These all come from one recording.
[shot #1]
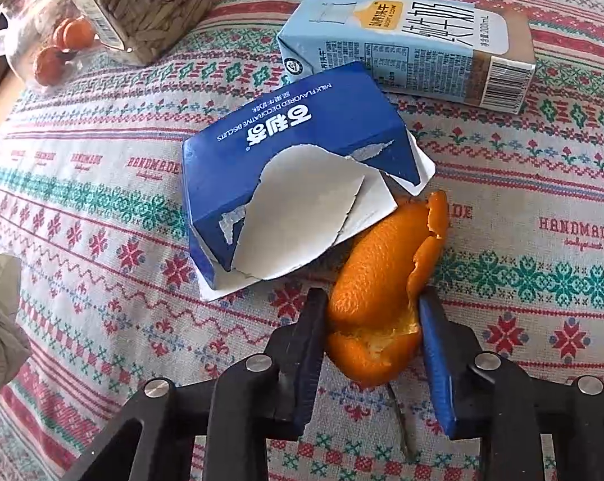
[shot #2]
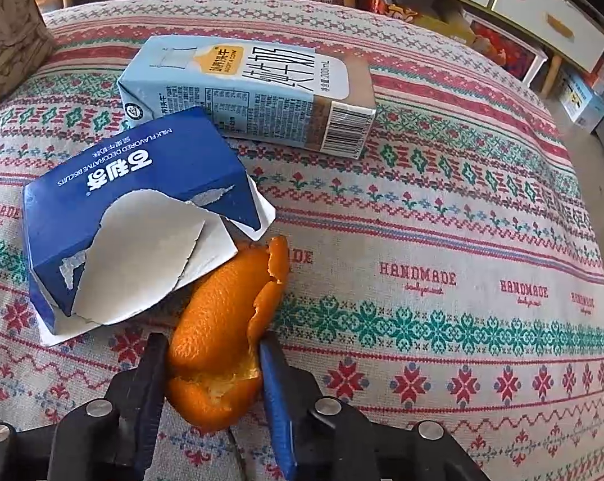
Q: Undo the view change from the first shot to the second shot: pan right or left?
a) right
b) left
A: b)
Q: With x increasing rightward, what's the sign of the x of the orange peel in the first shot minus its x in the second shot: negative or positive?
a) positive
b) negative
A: a)
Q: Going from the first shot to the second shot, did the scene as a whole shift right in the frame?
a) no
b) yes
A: a)
